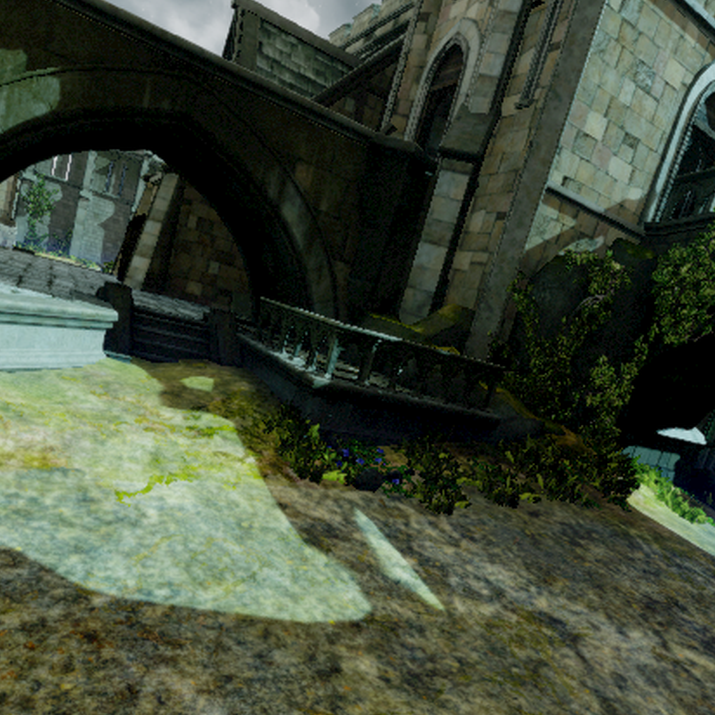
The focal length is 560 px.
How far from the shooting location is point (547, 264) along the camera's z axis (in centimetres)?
1226

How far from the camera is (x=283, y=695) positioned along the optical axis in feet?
11.1

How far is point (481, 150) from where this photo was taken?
13.0m

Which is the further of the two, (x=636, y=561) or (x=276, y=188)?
(x=276, y=188)

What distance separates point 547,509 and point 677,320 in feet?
20.2

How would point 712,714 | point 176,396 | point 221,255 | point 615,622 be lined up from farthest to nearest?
point 221,255 → point 176,396 → point 615,622 → point 712,714

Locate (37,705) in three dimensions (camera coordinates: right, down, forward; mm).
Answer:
(-1756, 1907, 2809)

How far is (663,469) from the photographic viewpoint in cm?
1465

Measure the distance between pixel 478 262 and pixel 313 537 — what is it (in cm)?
938

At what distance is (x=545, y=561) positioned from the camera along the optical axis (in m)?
7.01

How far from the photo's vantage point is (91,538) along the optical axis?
14.7ft

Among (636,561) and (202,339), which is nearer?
(636,561)

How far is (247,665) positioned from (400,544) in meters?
3.02

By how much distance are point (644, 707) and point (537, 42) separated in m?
13.4

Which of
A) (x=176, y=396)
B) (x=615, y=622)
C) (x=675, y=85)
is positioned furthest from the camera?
(x=675, y=85)

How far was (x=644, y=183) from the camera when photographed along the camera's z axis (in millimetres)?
13534

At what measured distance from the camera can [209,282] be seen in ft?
63.6

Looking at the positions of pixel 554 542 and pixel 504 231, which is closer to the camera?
pixel 554 542

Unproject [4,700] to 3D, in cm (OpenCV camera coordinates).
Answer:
(-192, 186, 278)

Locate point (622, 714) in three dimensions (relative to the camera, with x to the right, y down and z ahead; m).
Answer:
(2.24, 3.04, 4.51)

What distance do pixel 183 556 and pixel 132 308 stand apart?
26.5ft

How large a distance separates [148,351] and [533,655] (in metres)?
9.05

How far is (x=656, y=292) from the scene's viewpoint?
12.9 metres
